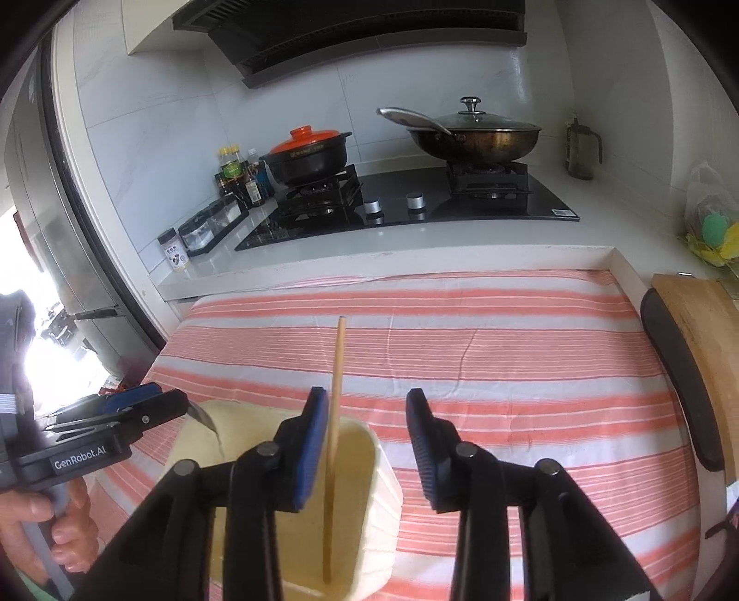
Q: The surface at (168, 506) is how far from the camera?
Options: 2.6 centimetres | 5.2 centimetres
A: 5.2 centimetres
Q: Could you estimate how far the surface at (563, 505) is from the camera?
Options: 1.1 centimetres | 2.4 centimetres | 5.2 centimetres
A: 5.2 centimetres
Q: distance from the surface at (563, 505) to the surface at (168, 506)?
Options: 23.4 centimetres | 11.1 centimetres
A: 11.1 centimetres
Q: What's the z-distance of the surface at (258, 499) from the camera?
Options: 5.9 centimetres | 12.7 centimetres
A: 5.9 centimetres
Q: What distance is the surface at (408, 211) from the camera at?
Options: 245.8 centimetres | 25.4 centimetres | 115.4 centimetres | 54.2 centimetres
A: 54.2 centimetres
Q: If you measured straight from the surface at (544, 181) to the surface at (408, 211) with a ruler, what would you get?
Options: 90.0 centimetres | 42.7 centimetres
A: 42.7 centimetres
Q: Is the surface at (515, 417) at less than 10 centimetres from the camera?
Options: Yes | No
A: No
